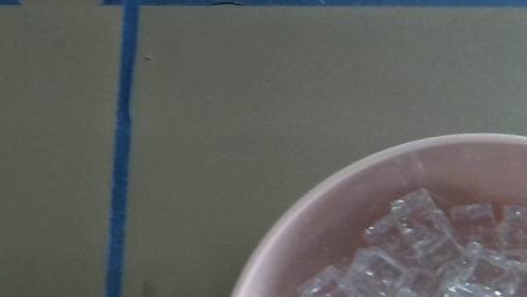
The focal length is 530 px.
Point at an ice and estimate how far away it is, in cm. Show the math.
Pixel: (474, 223)
Edges: (454, 230), (496, 224)
Apparent size = sqrt((496 - 454)^2 + (230 - 224)^2) = 42 px
True size ≈ 1.9 cm
Depth = focal length * true size / apparent size = 530 * 1.9 / 42 = 24.0 cm
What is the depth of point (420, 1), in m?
0.304
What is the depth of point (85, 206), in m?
0.319
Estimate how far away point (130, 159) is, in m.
0.318
